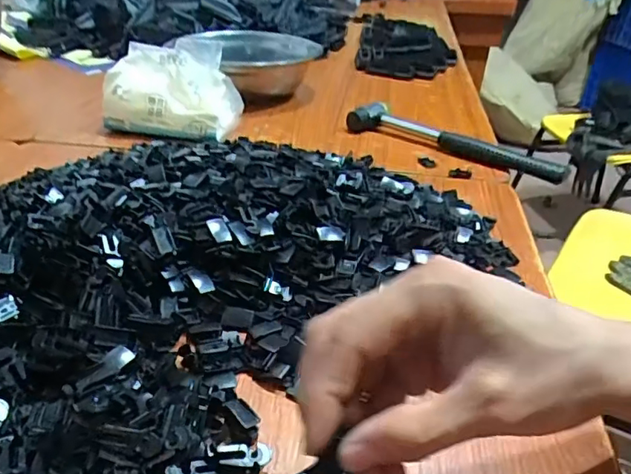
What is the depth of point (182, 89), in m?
0.546
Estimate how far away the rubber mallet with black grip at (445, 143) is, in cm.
55.5
